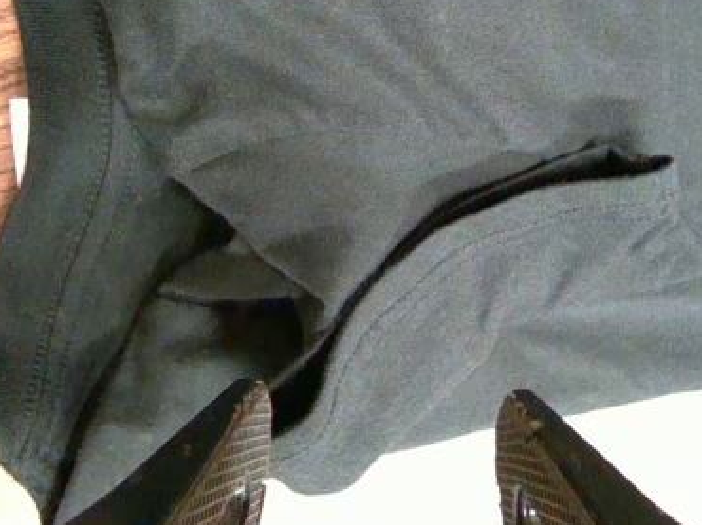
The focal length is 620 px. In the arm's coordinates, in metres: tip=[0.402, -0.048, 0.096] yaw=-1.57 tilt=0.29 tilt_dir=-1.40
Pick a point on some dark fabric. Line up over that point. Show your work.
Dark fabric: at (399, 21)
Where the gripper would land: (292, 188)
Gap right in the picture ≈ 0.033 m
Gap up in the picture ≈ 0.044 m
Picture right, in the arm's axes = (cos(yaw), sin(yaw)) = (cos(-1.57), sin(-1.57)) = (0.001, -1.000)
Picture up, in the arm's axes = (-sin(yaw), cos(yaw)) = (1.000, 0.001)
Move = gap right × picture right + gap up × picture up = 0.033 × (0.001, -1.000) + 0.044 × (1.000, 0.001) = (0.044, -0.033) m
Goal = tip + move = (0.402, -0.048) + (0.044, -0.033) = (0.446, -0.081) m
Distance to move = √(0.044² + (-0.033)²) = 0.055 m
Already lined up (within 0.02 m)? 0.055 ≥ 0.02, so no
